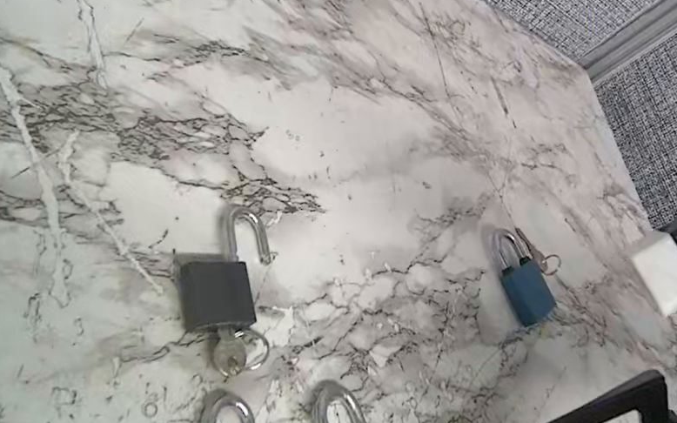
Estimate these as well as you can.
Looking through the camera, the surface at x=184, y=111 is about 31.8 cm away.
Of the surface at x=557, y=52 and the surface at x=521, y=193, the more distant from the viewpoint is the surface at x=557, y=52.
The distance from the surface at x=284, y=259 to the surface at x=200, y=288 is 6.2 cm.
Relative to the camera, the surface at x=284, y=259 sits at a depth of 32.1 cm.
